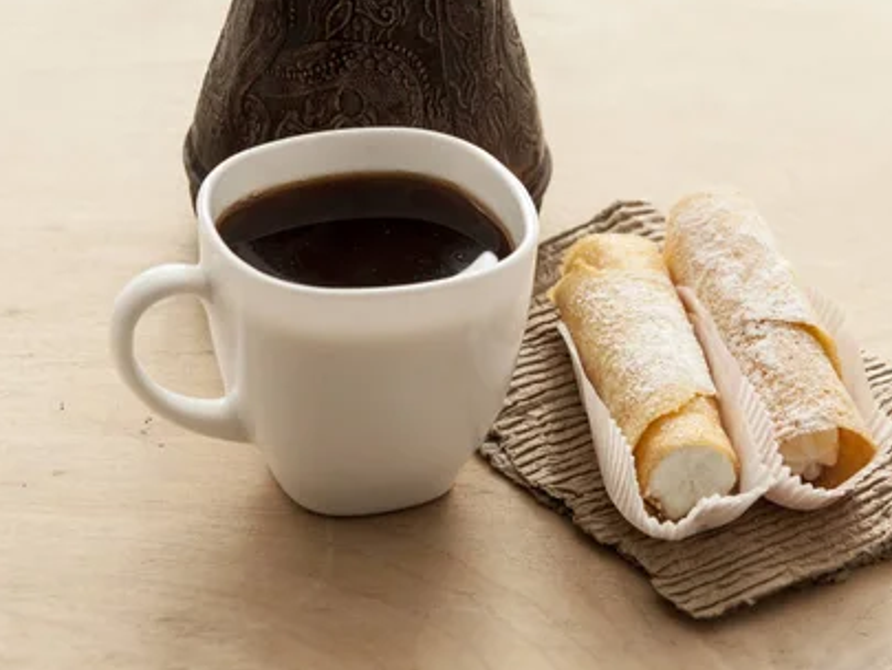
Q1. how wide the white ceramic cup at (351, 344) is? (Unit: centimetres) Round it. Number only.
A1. 10

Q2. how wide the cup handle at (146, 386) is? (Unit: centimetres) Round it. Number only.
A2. 3

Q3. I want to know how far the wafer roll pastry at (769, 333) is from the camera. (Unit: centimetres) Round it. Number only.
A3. 82

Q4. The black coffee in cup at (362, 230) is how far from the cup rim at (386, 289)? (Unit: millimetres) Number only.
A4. 57

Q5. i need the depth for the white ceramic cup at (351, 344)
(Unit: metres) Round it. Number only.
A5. 0.74

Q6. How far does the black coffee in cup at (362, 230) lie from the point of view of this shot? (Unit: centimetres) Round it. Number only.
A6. 79

